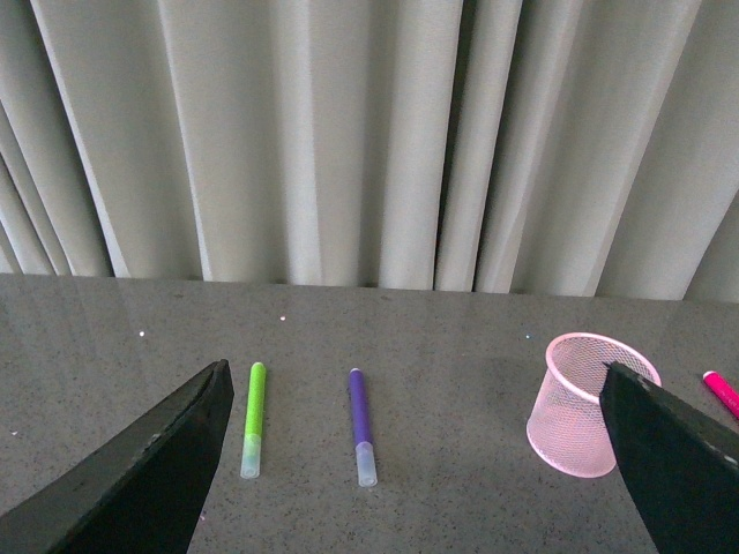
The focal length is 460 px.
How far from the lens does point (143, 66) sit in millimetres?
529

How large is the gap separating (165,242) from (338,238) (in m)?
0.250

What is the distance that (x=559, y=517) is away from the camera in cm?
37.1

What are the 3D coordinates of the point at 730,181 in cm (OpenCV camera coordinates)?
(44.6, -12.6, 56.3)

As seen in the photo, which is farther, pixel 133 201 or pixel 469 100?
pixel 133 201

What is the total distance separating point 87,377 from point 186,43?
368mm

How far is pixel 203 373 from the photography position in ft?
0.301

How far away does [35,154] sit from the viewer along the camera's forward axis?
1.773ft

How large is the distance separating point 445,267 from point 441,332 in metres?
0.114

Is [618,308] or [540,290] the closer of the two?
[618,308]

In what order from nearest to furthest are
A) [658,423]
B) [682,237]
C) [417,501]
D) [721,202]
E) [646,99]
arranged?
1. [658,423]
2. [417,501]
3. [646,99]
4. [721,202]
5. [682,237]

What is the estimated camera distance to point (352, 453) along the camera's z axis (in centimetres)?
41.6

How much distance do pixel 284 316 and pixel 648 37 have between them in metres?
0.523

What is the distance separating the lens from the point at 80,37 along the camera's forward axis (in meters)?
0.480

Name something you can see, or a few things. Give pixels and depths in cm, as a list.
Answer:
- purple pen (361, 427): 42.9 cm
- pink cup (583, 404): 36.3 cm
- green marker (252, 419): 42.9 cm

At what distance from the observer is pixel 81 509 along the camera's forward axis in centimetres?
5.9

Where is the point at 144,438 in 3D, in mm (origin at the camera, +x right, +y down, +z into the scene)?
(-36, 25, 73)

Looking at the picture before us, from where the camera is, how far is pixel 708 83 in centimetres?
53.4
